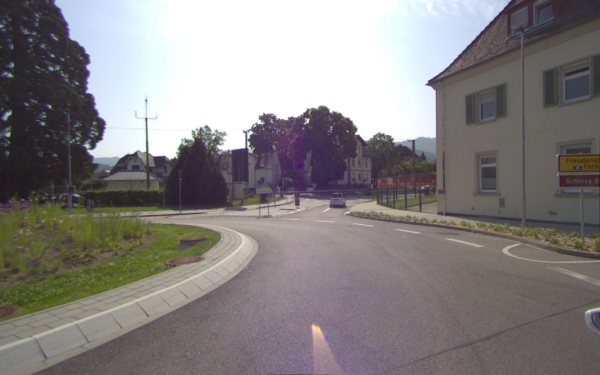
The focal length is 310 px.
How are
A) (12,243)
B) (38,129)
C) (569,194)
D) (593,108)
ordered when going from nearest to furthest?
(12,243), (593,108), (569,194), (38,129)

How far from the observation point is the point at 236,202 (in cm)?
3711

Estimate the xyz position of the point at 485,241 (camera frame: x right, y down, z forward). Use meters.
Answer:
(5.46, 1.47, 9.20)

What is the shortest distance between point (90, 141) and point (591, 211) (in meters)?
44.1

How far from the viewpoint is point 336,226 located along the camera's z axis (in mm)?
12638

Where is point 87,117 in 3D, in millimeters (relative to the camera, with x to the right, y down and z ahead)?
(-23174, -7558, 33282)

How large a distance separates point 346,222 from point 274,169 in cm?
6344

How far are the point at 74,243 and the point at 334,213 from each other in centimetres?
1558

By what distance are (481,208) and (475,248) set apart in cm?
1181

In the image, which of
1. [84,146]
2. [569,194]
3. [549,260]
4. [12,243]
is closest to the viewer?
[12,243]

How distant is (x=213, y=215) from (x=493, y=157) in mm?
17211

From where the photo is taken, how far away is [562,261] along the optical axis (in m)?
6.63

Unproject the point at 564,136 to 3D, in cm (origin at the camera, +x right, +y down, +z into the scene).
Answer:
(1213, -235, 1424)

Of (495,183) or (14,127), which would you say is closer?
(495,183)

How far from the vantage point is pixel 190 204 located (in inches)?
1255

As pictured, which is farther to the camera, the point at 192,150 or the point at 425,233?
the point at 192,150

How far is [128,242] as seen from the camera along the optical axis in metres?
8.00

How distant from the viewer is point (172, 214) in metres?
22.7

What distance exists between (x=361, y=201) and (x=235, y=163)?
662 inches

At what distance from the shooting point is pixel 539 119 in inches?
595

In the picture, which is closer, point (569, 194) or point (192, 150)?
point (569, 194)

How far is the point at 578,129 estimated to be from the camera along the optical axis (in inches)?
541

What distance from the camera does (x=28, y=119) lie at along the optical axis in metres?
29.1
